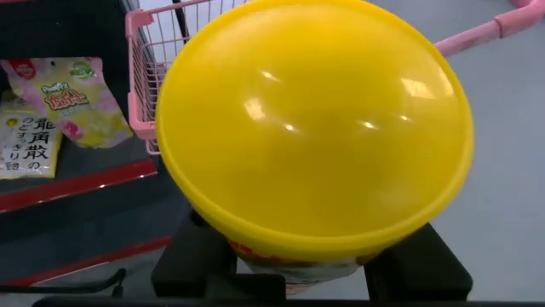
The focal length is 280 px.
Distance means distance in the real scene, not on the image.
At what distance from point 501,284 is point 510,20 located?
3.339 ft

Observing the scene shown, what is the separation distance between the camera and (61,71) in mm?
516

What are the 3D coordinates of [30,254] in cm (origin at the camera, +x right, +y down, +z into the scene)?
(-76.7, 31.7, 89.2)

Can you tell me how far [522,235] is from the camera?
1.059m

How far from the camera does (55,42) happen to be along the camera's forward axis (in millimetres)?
646

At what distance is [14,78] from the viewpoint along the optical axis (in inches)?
20.30

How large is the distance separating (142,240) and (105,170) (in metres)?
0.403

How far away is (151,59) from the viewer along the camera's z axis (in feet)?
2.094

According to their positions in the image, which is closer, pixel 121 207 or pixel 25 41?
pixel 25 41

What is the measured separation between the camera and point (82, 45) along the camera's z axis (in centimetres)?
66.8

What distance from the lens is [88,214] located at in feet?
3.134

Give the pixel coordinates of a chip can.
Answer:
(315, 119)

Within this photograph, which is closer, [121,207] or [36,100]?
[36,100]

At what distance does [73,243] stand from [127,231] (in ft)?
0.547

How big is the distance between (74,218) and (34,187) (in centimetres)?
41.6

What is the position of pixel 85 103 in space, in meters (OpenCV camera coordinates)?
(-0.367, -0.102, 0.552)

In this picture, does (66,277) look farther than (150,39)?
Yes

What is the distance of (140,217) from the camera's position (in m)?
0.962

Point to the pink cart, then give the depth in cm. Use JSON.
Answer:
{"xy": [145, 51], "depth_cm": 60.9}
